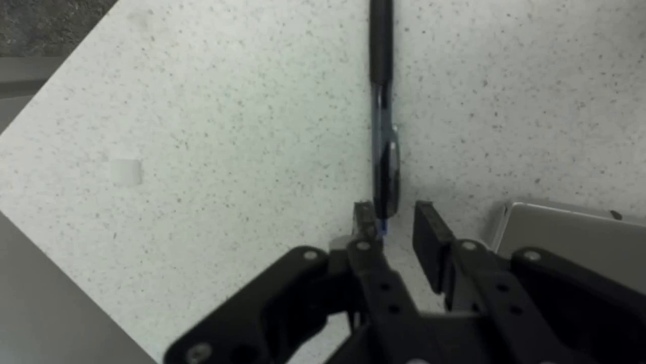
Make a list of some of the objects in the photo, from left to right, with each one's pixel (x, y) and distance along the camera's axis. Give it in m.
- white tape piece: [123, 172], 0.228 m
- black pen: [385, 145], 0.199 m

